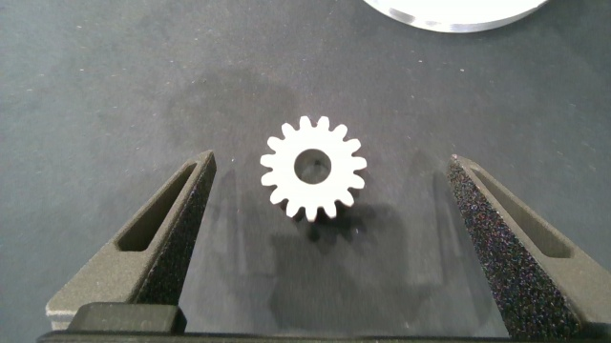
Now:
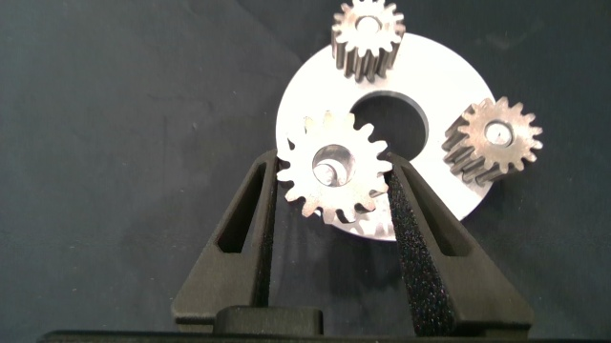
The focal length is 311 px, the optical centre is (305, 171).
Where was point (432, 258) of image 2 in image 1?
on the gripper
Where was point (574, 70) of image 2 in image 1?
out of view
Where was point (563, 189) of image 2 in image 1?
out of view
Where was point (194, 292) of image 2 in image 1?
on the gripper
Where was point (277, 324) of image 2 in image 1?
on the gripper
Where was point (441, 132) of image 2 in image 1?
out of view
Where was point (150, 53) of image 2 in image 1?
out of view
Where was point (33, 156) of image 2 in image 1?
out of view
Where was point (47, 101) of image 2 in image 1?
out of view
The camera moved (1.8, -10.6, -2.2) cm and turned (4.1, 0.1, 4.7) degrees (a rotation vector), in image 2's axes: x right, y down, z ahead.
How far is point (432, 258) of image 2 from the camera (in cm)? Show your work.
Match in image 1: it moves with the camera, so can't triangulate
Depth ≈ 7.6 cm
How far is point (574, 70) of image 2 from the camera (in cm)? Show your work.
Match in image 1: out of view, so can't triangulate
Depth ≈ 21.1 cm
